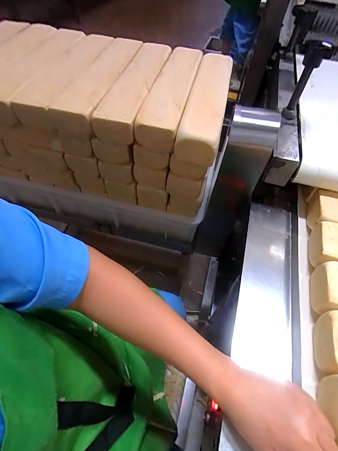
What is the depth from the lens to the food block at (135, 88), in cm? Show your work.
Opposite edges: (148, 43), (107, 142)
Real span across the line of sight: about 23.7 cm
Span in pixels = sqrt((148 - 107)^2 + (142 - 43)^2) = 107 px
Focal length: about 240 px
Distance = focal length * real span / span in pixels = 240 * 23.7 / 107 = 53.2 cm
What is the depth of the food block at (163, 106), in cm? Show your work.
Opposite edges: (181, 47), (149, 149)
Real span across the line of sight: about 23.5 cm
Span in pixels = sqrt((181 - 149)^2 + (149 - 47)^2) = 107 px
Distance = focal length * real span / span in pixels = 240 * 23.5 / 107 = 52.7 cm
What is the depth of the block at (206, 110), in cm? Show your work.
Opposite edges: (218, 53), (191, 163)
Real span across the line of sight: about 24.2 cm
Span in pixels = sqrt((218 - 191)^2 + (163 - 53)^2) = 113 px
Distance = focal length * real span / span in pixels = 240 * 24.2 / 113 = 51.4 cm
